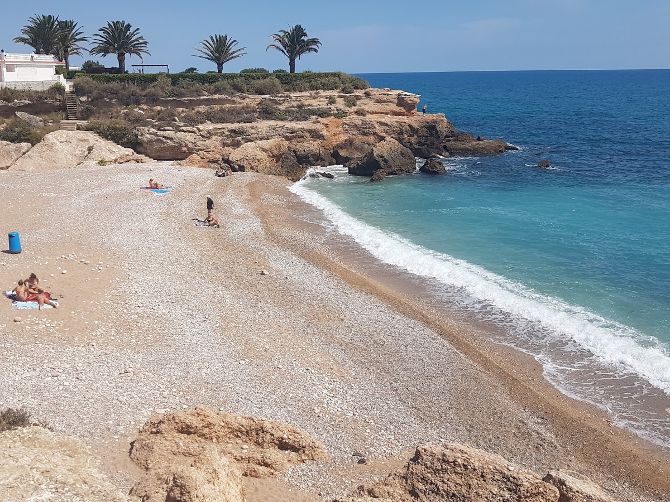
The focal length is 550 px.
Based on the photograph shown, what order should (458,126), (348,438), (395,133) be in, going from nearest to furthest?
(348,438) → (395,133) → (458,126)

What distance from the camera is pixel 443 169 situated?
121ft

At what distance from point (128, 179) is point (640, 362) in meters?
25.1

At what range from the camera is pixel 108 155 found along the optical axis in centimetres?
3375

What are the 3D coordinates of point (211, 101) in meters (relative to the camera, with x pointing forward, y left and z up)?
(43.41, 9.74, 11.85)

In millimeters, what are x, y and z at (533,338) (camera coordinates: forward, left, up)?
(14095, -4985, -2196)

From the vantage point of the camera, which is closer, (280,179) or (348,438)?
(348,438)

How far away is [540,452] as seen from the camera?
9.73 metres

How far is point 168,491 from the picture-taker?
634cm

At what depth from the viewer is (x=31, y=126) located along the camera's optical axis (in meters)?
35.0

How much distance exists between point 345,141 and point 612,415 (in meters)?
30.4

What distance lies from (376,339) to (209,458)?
23.8ft

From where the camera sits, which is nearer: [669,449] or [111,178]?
[669,449]

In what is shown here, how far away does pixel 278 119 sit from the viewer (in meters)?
39.0

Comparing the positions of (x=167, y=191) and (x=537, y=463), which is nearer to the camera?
(x=537, y=463)

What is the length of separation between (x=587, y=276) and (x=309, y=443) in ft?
42.3

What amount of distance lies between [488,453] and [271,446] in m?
3.27

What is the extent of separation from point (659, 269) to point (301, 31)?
145 ft

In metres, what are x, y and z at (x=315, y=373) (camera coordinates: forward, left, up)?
(11.43, 0.41, -2.53)

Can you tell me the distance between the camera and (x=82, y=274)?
15.4m

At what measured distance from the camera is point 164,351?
11679mm

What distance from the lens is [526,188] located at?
108 ft

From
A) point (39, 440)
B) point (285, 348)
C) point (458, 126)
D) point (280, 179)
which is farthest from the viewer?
point (458, 126)
